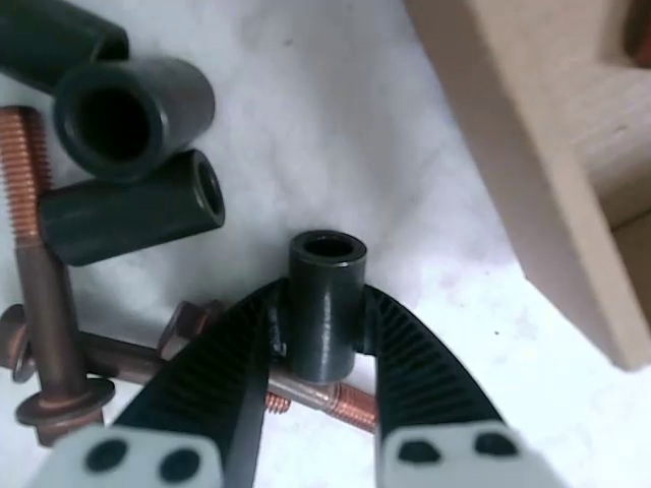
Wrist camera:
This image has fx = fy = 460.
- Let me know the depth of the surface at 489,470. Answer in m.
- Roughly 0.071 m
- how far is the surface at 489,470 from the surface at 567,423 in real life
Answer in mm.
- Roughly 83 mm
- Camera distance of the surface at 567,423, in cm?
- Roughly 13.8 cm
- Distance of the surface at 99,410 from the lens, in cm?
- Roughly 10.2 cm
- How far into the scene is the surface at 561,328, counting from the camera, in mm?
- Roughly 126 mm
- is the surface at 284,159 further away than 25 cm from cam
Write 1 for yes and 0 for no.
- 0
